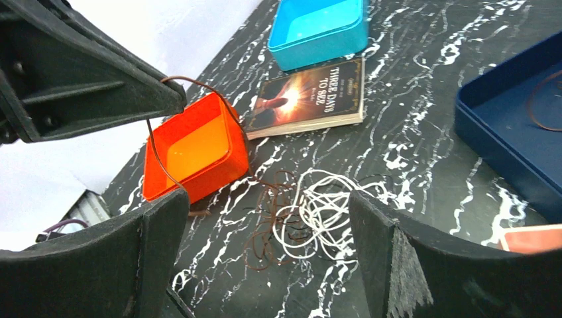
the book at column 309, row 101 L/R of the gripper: right
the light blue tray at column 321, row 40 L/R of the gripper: right
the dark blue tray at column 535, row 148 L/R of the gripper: right
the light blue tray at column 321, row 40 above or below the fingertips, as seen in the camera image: above
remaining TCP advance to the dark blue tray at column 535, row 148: 0.125m
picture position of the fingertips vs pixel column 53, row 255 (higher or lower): higher
